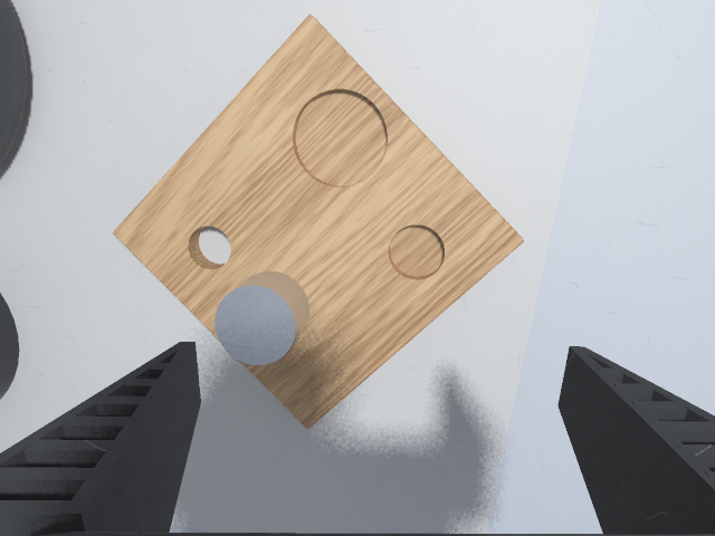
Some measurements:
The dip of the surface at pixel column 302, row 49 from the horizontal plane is 0 deg.
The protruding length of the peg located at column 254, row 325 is 1 inch.
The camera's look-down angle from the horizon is 75 deg.
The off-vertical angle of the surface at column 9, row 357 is 0 deg.
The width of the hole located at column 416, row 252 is 1 inch.
